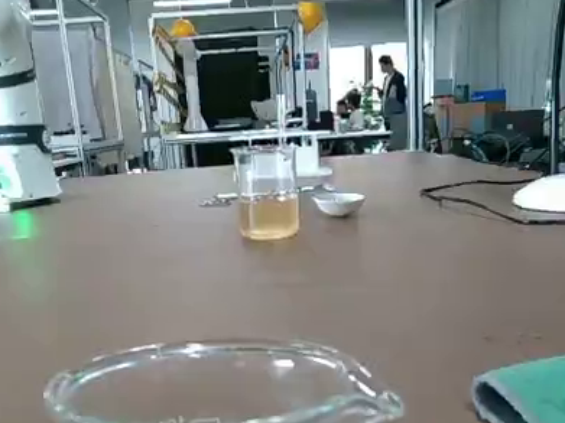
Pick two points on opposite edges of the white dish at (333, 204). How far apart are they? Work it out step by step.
Real span ≈ 5.8 cm
Edges: (317, 205), (361, 205)
Span in the image = 361 - 317 = 44 px
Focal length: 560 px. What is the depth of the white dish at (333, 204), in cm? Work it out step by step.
Depth = focal length · real span / span in the image = 560 · 5.8 / 44 = 73.8 cm
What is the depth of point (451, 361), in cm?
30.0
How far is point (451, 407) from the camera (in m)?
0.253
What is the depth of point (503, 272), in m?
0.456
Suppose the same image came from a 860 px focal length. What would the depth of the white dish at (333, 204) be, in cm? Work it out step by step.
Depth = focal length · real span / span in the image = 860 · 5.8 / 44 = 113.4 cm
